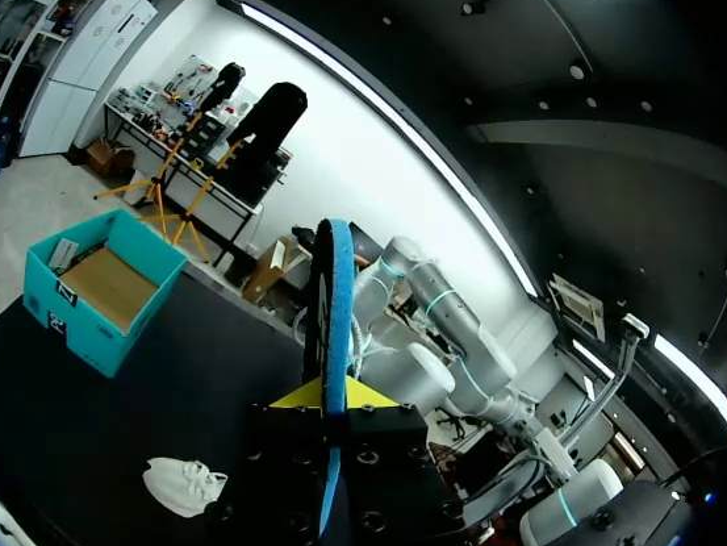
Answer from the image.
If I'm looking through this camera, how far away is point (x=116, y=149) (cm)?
190 cm
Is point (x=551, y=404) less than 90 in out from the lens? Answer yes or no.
no
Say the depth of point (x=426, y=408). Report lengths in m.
0.33 m
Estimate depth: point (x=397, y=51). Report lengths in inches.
91 in
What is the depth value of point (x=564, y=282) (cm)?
282 cm
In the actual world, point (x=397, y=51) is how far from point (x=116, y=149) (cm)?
330 cm
